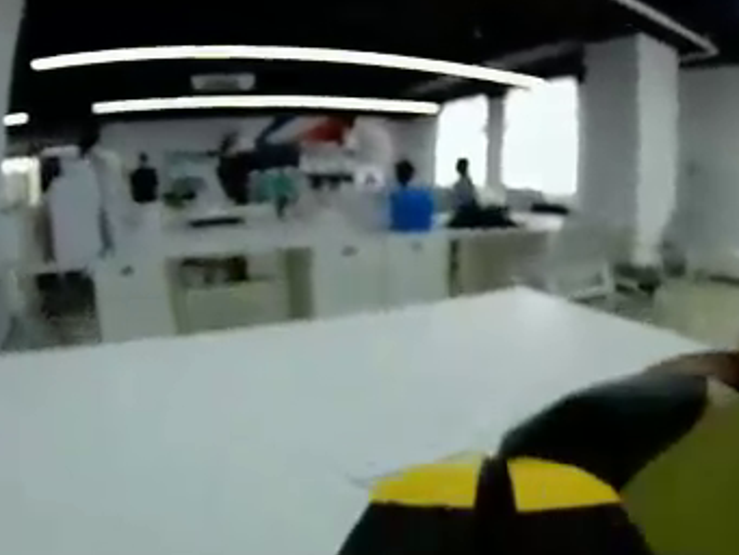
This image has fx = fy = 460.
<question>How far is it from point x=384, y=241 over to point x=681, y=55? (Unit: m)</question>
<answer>4.04 metres</answer>
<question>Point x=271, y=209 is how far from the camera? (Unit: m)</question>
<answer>5.30 metres</answer>
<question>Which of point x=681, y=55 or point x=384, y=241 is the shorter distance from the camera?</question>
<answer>point x=384, y=241</answer>
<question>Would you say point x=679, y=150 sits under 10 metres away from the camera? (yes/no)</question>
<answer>yes</answer>
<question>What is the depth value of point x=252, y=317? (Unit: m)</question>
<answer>3.63 metres</answer>
